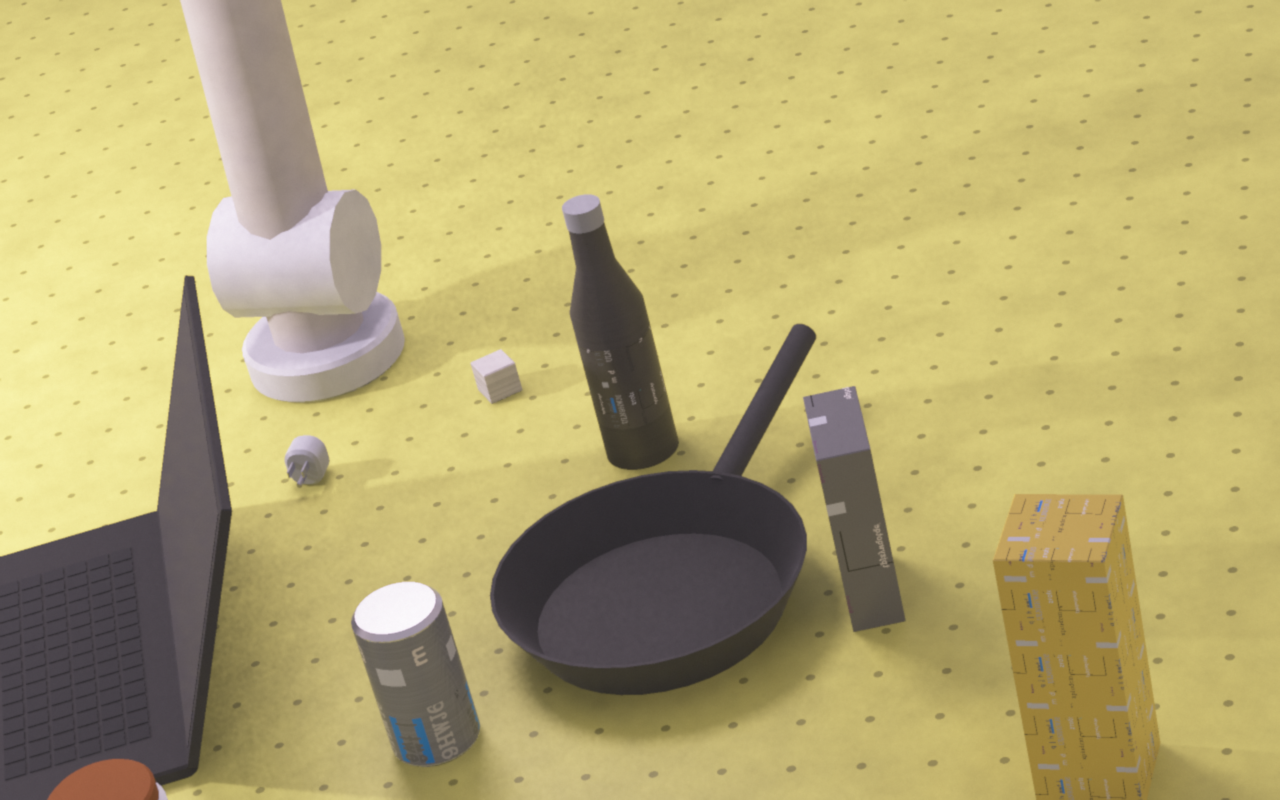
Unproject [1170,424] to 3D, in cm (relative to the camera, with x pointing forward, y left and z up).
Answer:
(227.5, -40.8, -1.9)

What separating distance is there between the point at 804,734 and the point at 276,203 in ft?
2.410

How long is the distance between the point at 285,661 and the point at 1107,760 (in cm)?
67.6

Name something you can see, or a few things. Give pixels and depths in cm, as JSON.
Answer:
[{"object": "box", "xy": [854, 508], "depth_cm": 208.3}]

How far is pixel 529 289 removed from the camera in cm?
266.0

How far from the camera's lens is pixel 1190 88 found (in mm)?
2713

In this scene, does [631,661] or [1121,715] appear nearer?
[1121,715]

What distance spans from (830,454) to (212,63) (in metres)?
0.703

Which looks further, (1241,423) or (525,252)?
(525,252)

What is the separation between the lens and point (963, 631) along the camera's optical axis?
2115 millimetres

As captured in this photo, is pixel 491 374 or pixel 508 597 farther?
pixel 491 374

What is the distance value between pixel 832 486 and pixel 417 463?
0.499 metres

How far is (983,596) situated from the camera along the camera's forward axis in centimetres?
214.4

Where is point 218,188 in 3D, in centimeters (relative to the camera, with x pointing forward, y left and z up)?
(296.3, 42.2, 21.2)

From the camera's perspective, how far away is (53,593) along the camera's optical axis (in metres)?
2.383

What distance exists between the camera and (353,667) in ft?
7.331

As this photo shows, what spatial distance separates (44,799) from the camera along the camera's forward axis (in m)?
2.158

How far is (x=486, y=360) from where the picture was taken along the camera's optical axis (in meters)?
2.513
